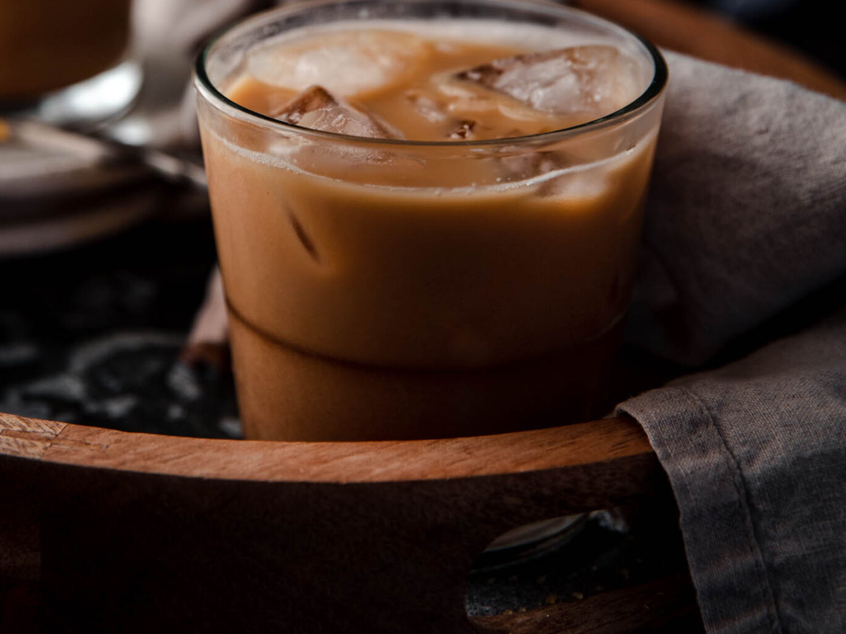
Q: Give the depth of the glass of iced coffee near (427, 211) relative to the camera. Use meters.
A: 0.394 meters
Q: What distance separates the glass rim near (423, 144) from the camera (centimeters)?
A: 38.9 centimeters
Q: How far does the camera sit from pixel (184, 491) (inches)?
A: 14.7 inches
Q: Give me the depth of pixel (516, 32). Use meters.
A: 0.468 meters
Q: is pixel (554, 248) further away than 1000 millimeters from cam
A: No
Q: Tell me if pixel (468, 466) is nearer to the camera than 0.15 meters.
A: No
